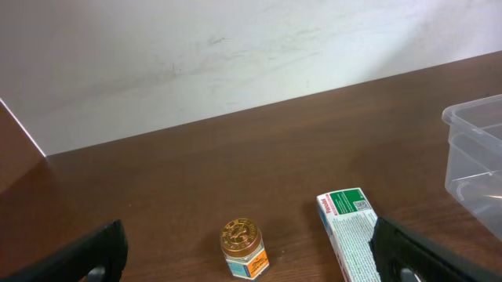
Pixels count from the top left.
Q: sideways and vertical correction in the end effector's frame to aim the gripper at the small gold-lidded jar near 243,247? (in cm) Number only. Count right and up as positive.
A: [-0.7, -11.8]
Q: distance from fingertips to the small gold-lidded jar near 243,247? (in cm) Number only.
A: 15.2
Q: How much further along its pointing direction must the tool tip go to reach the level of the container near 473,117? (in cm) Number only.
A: 17.2
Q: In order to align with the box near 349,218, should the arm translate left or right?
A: right
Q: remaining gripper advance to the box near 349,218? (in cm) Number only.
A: 12.8
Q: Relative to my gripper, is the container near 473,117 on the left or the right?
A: right
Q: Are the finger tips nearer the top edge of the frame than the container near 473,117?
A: no
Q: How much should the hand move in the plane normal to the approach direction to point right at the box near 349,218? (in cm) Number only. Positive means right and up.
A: [10.0, -11.1]
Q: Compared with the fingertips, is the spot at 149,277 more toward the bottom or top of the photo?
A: bottom
